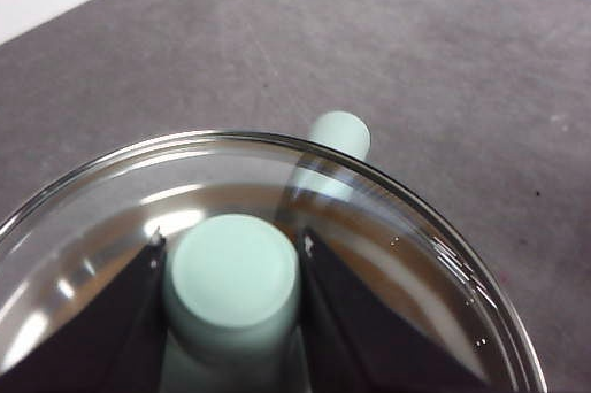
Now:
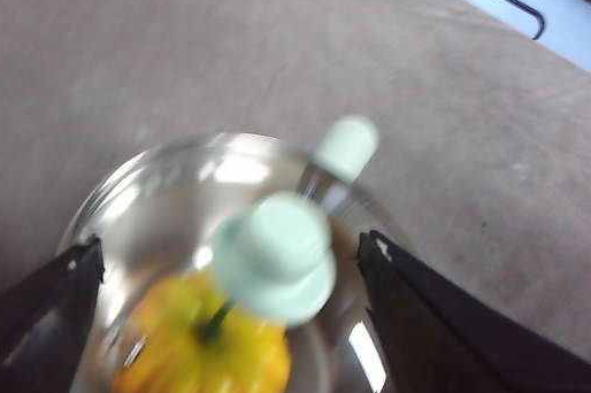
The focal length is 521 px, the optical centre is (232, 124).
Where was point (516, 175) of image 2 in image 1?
[556, 127]
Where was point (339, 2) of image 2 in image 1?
[312, 3]
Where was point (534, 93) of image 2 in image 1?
[548, 37]
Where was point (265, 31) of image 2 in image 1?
[239, 52]
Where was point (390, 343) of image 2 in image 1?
on the gripper
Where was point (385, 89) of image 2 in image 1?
[383, 76]
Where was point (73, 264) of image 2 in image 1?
on the gripper
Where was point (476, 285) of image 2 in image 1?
[549, 267]
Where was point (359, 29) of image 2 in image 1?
[339, 23]
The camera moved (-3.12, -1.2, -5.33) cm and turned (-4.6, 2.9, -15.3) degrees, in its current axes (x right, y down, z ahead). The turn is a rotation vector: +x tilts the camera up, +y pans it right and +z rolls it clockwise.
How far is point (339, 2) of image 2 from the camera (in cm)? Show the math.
In image 1: (312, 3)
Lens distortion: small
Without the rotation = (312, 3) rotated by (4.6, -2.9, 15.3) degrees = (322, -18)
Disparity in y = -18 − 2 = -20 px
Pixels from centre = -18 − 124 = -142 px
Depth = (focal length × move down − pixels from centre × move ahead) / disparity = (521 × (-1.2) − (-142) × (-5.33)) / (-20) = (-625.2 − 756.86) / (-20) = -1382.06 / (-20) = 69.1 cm
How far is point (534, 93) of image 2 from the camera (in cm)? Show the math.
In image 1: (548, 37)
Lens distortion: small
Without the rotation = (548, 37) rotated by (4.6, -2.9, 15.3) degrees = (533, 79)
Disparity in y = 79 − 93 = -14 px
Pixels from centre = 79 − 124 = -45 px
Depth = (focal length × move down − pixels from centre × move ahead) / disparity = (521 × (-1.2) − (-45) × (-5.33)) / (-14) = (-625.2 − 239.85) / (-14) = -865.05 / (-14) = 61.8 cm
